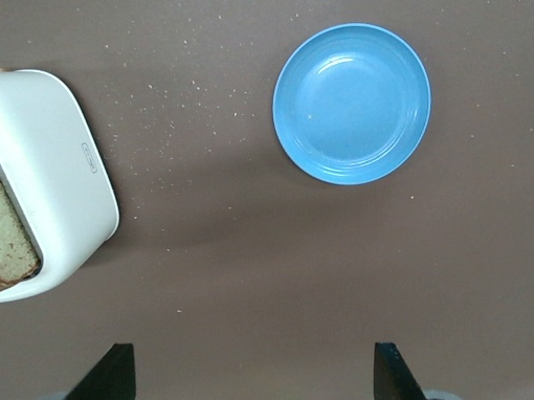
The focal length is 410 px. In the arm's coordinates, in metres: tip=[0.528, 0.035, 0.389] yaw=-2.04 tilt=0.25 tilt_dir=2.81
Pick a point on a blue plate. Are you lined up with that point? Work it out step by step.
Blue plate: at (352, 94)
Where the gripper would land: (263, 146)
Error right in the image ~ 0.116 m
Error up in the image ~ 0.065 m
Image right, in the arm's axes = (cos(yaw), sin(yaw)) = (cos(-2.04), sin(-2.04)) = (-0.452, -0.892)
Image up, in the arm's axes = (-sin(yaw), cos(yaw)) = (0.892, -0.452)
Move = error right * image right + error up * image up = 0.116 * (-0.452, -0.892) + 0.065 * (0.892, -0.452) = (0.006, -0.133) m
New position = tip + move = (0.528, 0.035) + (0.006, -0.133) = (0.534, -0.098) m
Length of the move = sqrt(0.006**2 + (-0.133)**2) = 0.133 m
Lined up (within 0.02 m)? 0.133 >= 0.02, so no
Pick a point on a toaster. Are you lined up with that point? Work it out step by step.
Toaster: at (19, 117)
Where the gripper would land: (263, 146)
Error right in the image ~ -0.227 m
Error up in the image ~ 0.064 m
Image right, in the arm's axes = (cos(yaw), sin(yaw)) = (cos(-2.04), sin(-2.04)) = (-0.452, -0.892)
Image up, in the arm's axes = (-sin(yaw), cos(yaw)) = (0.892, -0.452)
Move = error right * image right + error up * image up = -0.227 * (-0.452, -0.892) + 0.064 * (0.892, -0.452) = (0.160, 0.174) m
New position = tip + move = (0.528, 0.035) + (0.160, 0.174) = (0.688, 0.209) m
Length of the move = sqrt(0.160**2 + 0.174**2) = 0.236 m
Lined up (within 0.02 m)? 0.236 >= 0.02, so no
